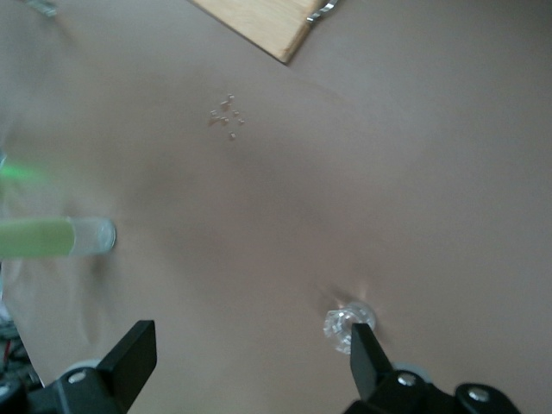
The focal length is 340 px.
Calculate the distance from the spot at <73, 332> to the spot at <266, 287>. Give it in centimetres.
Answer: approximately 52.3 centimetres
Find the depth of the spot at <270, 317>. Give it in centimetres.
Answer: approximately 48.8 centimetres
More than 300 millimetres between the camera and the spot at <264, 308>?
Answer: yes
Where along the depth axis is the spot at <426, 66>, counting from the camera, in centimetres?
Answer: approximately 39.5 centimetres
